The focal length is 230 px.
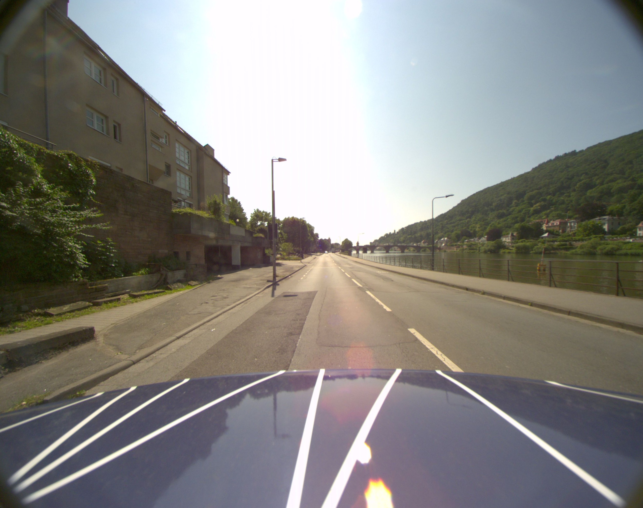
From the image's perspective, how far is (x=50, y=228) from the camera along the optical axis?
19.1ft

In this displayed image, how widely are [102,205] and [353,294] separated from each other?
10538 mm

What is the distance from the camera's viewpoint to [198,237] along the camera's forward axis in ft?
47.6

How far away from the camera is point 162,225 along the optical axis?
1203 centimetres

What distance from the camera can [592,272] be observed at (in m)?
7.40

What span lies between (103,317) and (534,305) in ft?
43.2

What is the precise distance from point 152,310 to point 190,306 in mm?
1033

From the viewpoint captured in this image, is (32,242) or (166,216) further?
(166,216)

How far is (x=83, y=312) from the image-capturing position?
6.28 metres

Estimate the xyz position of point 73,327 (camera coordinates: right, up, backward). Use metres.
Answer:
(-5.87, -1.67, -5.32)

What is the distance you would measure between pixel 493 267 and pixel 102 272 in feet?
56.7

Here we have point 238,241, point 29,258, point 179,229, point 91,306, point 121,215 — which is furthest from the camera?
point 238,241

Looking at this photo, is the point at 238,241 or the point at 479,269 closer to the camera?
the point at 479,269

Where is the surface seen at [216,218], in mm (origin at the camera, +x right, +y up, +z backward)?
(-7253, 2561, -15393)

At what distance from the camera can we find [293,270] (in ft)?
79.5

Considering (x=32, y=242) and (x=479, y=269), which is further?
(x=479, y=269)

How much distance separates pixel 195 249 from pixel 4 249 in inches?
394

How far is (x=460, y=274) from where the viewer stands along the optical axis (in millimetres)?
14842

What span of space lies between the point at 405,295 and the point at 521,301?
392 cm

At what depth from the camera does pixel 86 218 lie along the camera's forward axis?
6.92 meters

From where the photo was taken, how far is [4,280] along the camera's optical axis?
576 centimetres

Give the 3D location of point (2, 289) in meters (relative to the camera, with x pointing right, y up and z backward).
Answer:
(-7.82, -0.80, -5.52)

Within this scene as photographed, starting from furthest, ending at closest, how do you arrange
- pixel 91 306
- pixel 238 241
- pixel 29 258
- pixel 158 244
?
pixel 238 241, pixel 158 244, pixel 91 306, pixel 29 258
